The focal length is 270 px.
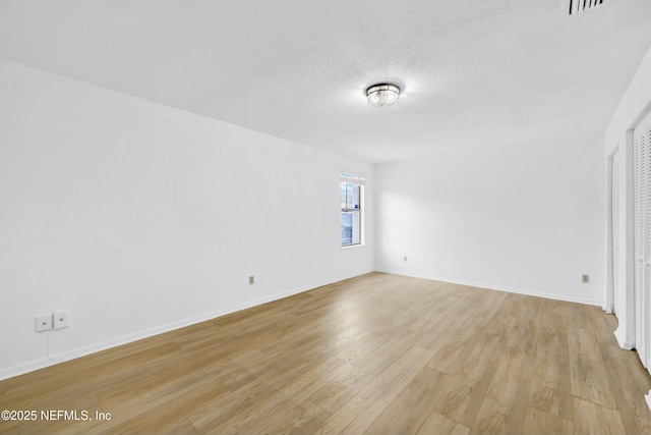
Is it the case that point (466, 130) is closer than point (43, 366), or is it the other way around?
point (43, 366)

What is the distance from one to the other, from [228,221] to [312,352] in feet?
6.14

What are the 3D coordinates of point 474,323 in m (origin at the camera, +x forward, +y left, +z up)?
(3.06, -1.66, -1.18)

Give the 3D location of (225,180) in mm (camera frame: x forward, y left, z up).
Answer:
(3373, 1229, 449)

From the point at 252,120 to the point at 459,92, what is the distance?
88.1 inches

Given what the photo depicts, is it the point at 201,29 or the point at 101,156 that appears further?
the point at 101,156

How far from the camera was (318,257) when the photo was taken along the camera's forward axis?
15.2 feet

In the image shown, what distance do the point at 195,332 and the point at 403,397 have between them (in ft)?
6.94

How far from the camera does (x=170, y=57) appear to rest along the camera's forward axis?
201 cm

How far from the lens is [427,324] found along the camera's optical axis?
9.96 ft

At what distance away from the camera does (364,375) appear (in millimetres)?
2062

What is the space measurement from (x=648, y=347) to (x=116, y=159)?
15.2 feet

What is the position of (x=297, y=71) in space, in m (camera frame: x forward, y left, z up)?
(2.18, 0.22, 1.15)

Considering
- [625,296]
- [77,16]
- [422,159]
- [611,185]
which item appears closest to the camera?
[77,16]

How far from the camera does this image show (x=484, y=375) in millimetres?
2064

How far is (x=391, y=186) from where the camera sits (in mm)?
5629

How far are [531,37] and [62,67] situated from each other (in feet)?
11.1

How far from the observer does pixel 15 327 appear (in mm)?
2072

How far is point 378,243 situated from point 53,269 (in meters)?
4.93

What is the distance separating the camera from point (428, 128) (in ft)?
11.7

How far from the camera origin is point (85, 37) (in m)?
1.78

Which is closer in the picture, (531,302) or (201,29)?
(201,29)

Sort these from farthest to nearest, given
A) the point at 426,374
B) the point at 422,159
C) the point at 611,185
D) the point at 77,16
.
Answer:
the point at 422,159 → the point at 611,185 → the point at 426,374 → the point at 77,16
